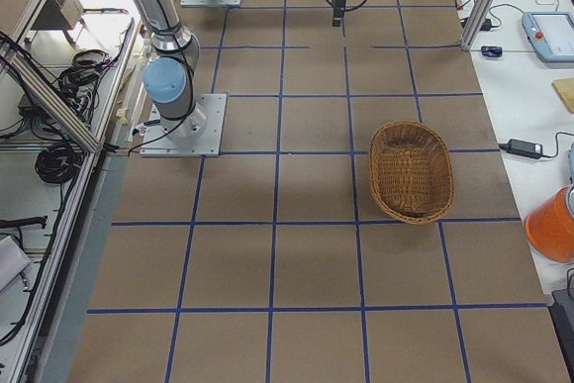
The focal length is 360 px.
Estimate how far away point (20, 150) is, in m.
1.96
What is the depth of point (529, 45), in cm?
151.4
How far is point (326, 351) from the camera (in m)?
0.89
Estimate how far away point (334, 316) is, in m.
0.94
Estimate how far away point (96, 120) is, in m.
2.06
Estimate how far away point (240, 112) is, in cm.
126.6
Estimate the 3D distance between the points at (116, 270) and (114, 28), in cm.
210.1
